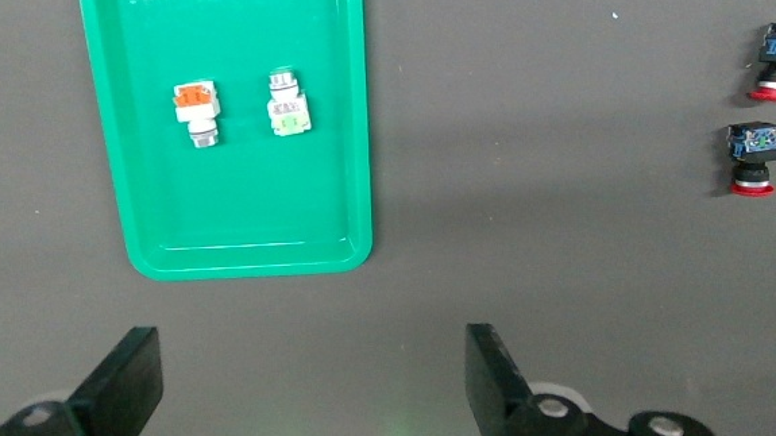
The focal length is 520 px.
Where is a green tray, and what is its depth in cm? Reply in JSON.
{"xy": [261, 203], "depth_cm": 57.5}
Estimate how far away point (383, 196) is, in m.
0.576
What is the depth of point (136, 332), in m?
0.142
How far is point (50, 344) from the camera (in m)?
0.623
